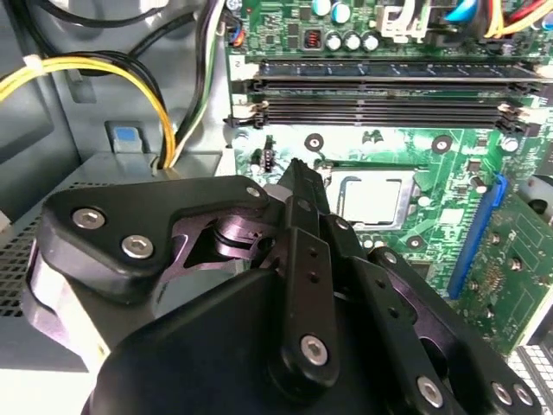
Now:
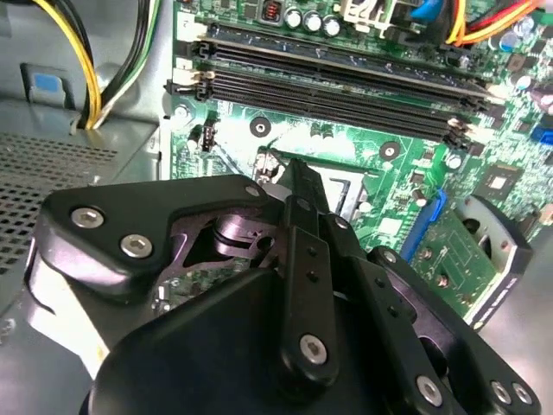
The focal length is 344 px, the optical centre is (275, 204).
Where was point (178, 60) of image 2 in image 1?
[234, 96]
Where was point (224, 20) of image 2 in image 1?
[270, 54]
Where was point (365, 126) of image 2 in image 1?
[414, 125]
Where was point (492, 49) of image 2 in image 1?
[535, 30]
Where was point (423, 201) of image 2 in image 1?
[483, 187]
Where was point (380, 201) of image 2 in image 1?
[438, 194]
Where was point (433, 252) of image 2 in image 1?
[501, 237]
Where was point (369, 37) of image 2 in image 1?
[407, 44]
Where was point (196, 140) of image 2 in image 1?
[258, 163]
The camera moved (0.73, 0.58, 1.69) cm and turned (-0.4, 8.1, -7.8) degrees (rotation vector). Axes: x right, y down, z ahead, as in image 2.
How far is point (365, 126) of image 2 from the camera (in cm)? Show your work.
In image 1: (414, 125)
Lens distortion: small
Without the rotation = (414, 125) rotated by (0.4, -8.1, 7.8) degrees = (369, 142)
Parallax in y = 142 - 126 = 16 px
Pixels from centre = 142 - 204 = -62 px
Depth = (focal length · move down - pixels from centre · move ahead) / parallax = (344 · 0.58 - (-62) · 1.69) / 16 = (199.52 - (-104.78)) / 16 = 304.3 / 16 = 19.0 cm
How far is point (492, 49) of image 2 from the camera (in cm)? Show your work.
In image 1: (535, 30)
Lens distortion: small
Without the rotation = (535, 30) rotated by (0.4, -8.1, 7.8) degrees = (485, 74)
Parallax in y = 74 - 49 = 25 px
Pixels from centre = 74 - 204 = -130 px
Depth = (focal length · move down - pixels from centre · move ahead) / parallax = (344 · 0.58 - (-130) · 1.69) / 25 = (199.52 - (-219.7)) / 25 = 419.22 / 25 = 16.8 cm
